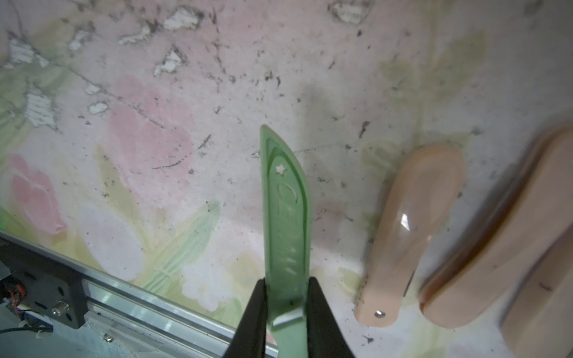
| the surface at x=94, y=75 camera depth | 109 millimeters. |
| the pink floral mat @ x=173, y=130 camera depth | 110 millimeters. |
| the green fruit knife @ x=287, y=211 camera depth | 80 millimeters. |
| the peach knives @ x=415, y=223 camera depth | 88 millimeters. |
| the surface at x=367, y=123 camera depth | 87 millimeters. |
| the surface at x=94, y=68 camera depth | 108 millimeters. |
